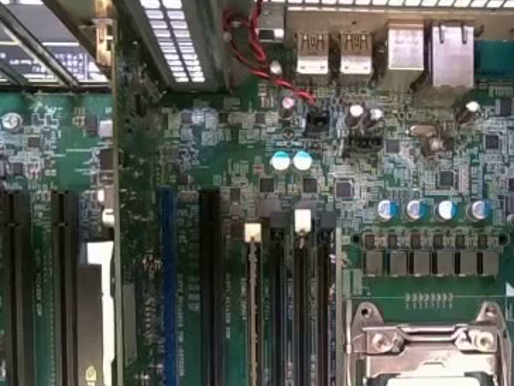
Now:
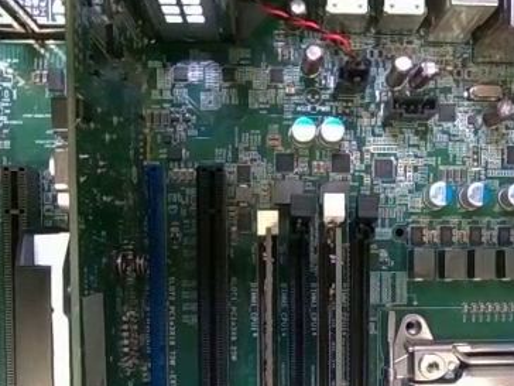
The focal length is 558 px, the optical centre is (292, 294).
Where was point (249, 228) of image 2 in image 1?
[240, 235]
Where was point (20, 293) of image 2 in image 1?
[80, 283]
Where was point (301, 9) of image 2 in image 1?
[278, 69]
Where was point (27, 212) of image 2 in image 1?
[70, 225]
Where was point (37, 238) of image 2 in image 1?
[89, 245]
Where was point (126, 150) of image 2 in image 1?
[148, 181]
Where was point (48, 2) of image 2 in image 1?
[85, 63]
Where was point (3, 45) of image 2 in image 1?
[51, 97]
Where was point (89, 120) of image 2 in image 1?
[126, 165]
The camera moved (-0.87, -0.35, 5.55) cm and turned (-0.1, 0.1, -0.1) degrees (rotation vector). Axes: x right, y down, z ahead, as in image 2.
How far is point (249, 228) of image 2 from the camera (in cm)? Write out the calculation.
In image 1: (240, 235)
Lens distortion: small
With the camera's turn undone = (240, 235) rotated by (0.1, -0.1, 0.1) degrees = (239, 234)
Parallax in x = 239 - 249 = -10 px
Pixels from centre = 239 - 292 = -53 px
Depth = (focal length × move right - pixels from centre × move ahead) / parallax = (558 × (-0.87) - (-53) × 5.55) / (-10) = (-485.46 - (-294.15)) / (-10) = -191.31 / (-10) = 19.1 cm
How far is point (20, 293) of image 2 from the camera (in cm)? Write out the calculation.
In image 1: (80, 283)
Lens distortion: small
With the camera's turn undone = (80, 283) rotated by (0.1, -0.1, 0.1) degrees = (79, 282)
Parallax in x = 79 - 20 = 59 px
Pixels from centre = 79 - 292 = -213 px
Depth = (focal length × move right - pixels from centre × move ahead) / parallax = (558 × (-0.87) - (-213) × 5.55) / 59 = (-485.46 - (-1182.15)) / 59 = 696.69 / 59 = 11.8 cm
